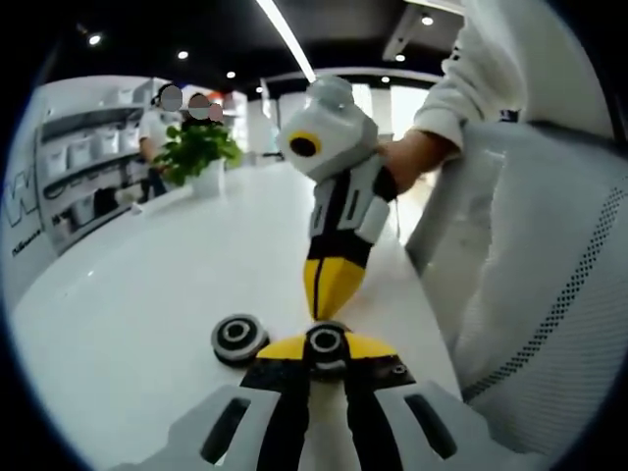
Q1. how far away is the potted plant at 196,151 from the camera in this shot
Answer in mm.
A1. 587 mm.

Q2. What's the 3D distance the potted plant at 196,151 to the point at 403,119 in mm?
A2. 5071 mm.

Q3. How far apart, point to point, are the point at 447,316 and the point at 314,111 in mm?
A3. 218 mm.

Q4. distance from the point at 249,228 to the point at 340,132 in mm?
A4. 269 mm.

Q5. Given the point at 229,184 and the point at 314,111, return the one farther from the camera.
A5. The point at 229,184.

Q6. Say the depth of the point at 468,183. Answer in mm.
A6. 191 mm.

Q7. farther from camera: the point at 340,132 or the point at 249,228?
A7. The point at 249,228.

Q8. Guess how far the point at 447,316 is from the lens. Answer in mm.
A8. 168 mm.

